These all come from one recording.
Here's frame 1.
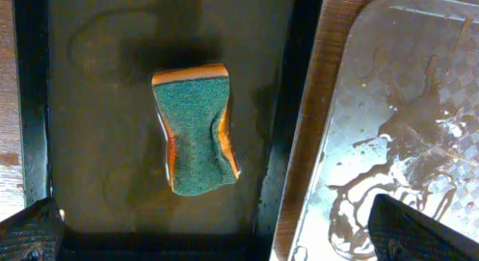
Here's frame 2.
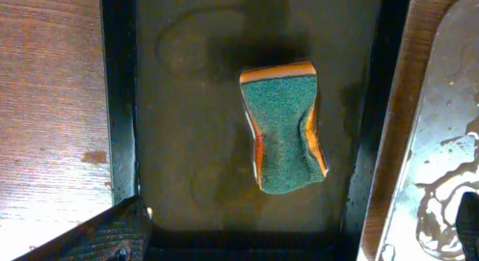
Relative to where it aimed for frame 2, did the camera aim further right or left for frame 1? right
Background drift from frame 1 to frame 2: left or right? right
